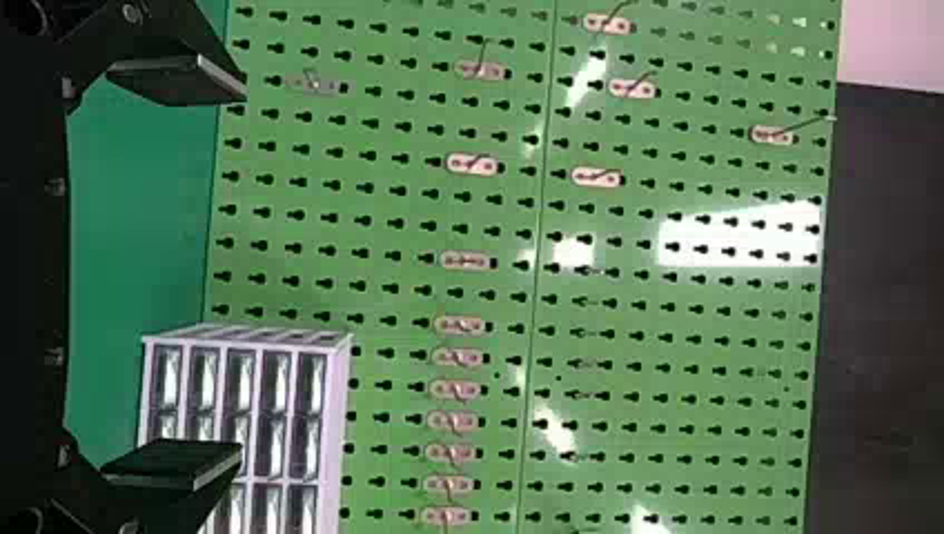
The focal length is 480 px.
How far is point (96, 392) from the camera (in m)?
0.489
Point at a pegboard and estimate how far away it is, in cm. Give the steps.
Location: (637, 283)
Opposite edges: (208, 267), (820, 267)
Size in pixels = 820 - 208 = 612 px
True size ≈ 98.7 cm
Distance = focal length · true size / size in pixels = 480 · 98.7 / 612 = 77.4 cm
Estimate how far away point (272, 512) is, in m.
0.570
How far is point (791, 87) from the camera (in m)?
0.804
